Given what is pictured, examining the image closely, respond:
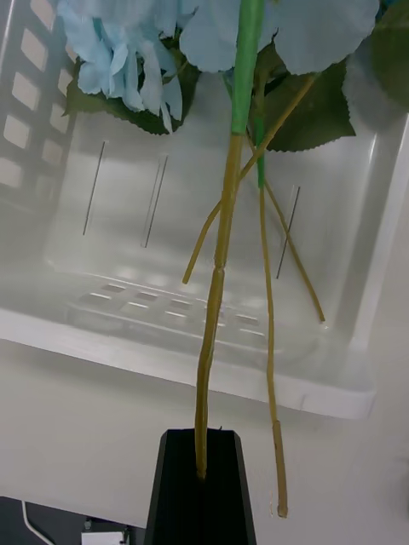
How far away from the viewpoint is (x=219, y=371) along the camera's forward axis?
15.9cm

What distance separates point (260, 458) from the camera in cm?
28.1

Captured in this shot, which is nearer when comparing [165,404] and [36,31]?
[36,31]

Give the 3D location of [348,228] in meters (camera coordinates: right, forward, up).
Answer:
(0.114, 0.261, 0.035)

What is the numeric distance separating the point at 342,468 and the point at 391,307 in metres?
0.143

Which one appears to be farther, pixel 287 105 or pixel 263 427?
pixel 263 427

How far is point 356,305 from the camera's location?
242 mm

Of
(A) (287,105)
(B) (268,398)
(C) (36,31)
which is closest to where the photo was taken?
(B) (268,398)

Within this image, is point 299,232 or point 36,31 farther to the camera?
point 299,232

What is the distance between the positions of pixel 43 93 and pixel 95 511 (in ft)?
1.090

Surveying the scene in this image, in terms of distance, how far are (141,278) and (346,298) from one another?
0.522 ft

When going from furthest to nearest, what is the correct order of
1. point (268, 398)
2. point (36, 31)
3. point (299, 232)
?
point (299, 232) → point (36, 31) → point (268, 398)

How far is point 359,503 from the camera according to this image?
282 mm

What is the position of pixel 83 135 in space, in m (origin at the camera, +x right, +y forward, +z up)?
(-0.094, 0.261, 0.108)

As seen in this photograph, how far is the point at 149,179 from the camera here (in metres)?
0.262

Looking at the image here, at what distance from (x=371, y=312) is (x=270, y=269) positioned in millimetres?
78

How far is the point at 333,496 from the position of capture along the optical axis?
0.924 feet

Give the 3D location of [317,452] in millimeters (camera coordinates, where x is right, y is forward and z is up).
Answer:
(97, 281, -153)

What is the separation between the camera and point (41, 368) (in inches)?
11.03

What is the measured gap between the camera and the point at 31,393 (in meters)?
0.281

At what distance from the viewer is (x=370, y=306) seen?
0.776 feet

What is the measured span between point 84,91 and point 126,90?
3.1 cm

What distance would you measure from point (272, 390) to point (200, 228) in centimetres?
14.3
